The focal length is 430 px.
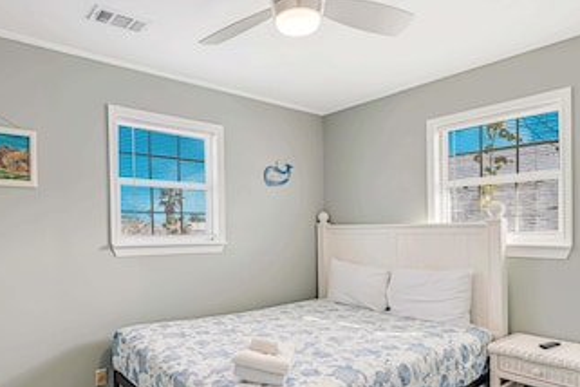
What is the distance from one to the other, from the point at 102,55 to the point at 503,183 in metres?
3.05

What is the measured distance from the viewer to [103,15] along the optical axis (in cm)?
251

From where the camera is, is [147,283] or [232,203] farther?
[232,203]

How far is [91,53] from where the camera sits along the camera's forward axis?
3024mm

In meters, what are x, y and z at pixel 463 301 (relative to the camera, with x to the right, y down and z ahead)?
(1.21, 0.78, 3.05)

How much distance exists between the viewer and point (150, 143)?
3.39 metres

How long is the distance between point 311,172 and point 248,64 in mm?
1513

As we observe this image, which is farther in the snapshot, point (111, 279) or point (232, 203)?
point (232, 203)

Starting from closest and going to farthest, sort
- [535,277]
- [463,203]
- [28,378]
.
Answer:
[28,378], [535,277], [463,203]

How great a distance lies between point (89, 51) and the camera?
118 inches

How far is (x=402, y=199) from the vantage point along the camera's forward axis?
3.85 metres

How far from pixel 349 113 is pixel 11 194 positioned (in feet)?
9.95

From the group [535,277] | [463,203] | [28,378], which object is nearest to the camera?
[28,378]

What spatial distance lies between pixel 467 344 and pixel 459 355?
12cm

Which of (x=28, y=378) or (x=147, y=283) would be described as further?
(x=147, y=283)

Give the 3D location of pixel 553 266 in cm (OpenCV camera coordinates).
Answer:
(174, 51, 293)

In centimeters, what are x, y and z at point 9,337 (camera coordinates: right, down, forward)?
(-177, 91, 251)

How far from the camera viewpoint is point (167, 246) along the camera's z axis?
328 cm

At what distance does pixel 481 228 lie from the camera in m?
3.19

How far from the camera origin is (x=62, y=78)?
115 inches

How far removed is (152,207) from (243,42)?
4.66ft

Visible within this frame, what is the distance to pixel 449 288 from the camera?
3.10 meters

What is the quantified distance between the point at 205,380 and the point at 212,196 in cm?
203
